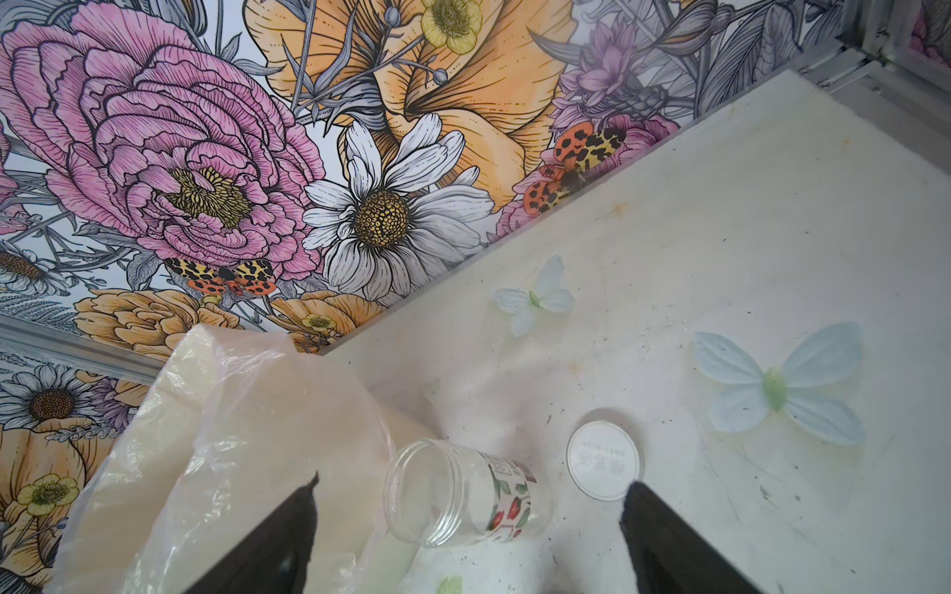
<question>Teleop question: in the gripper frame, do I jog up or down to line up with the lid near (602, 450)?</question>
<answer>In the gripper frame, the vertical direction toward the lid near (602, 450) is down.</answer>
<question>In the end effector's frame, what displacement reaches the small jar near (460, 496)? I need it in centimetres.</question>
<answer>The gripper should go 0.5 cm to the left, 11.4 cm down and 8.4 cm forward.</answer>
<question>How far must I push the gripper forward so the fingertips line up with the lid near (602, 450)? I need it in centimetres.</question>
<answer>About 16.0 cm along the axis.</answer>
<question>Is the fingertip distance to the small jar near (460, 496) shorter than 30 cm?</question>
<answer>Yes.</answer>
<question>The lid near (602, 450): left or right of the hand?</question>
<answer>Right, as far as I can tell.</answer>
